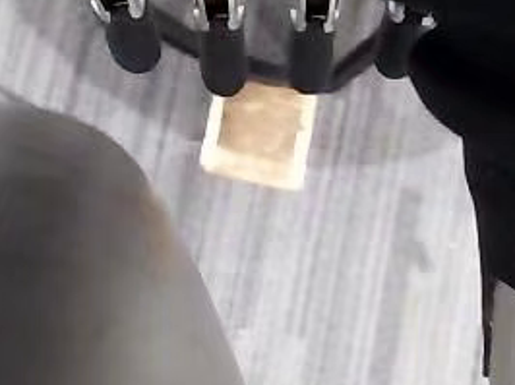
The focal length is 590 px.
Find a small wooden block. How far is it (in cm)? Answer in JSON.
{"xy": [256, 142], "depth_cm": 64.4}
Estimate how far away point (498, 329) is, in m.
0.088
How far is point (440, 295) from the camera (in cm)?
70.7
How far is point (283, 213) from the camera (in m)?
0.651
